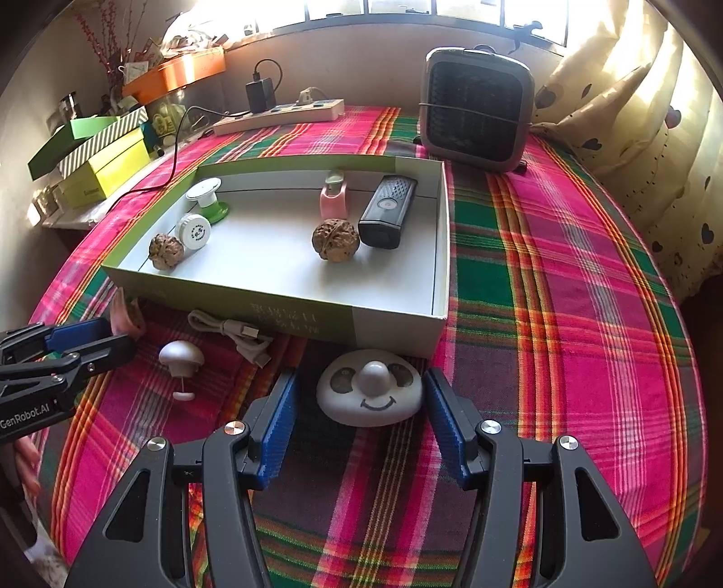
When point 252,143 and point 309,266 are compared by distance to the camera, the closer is point 309,266.
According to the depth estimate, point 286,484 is 4 inches from the camera.
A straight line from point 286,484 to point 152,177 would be 19 inches long.
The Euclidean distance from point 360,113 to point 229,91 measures 16 inches.
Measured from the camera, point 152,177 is 13 inches away.
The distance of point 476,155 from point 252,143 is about 12 inches.
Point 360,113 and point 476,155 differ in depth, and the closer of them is point 476,155.
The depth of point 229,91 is 20 inches.
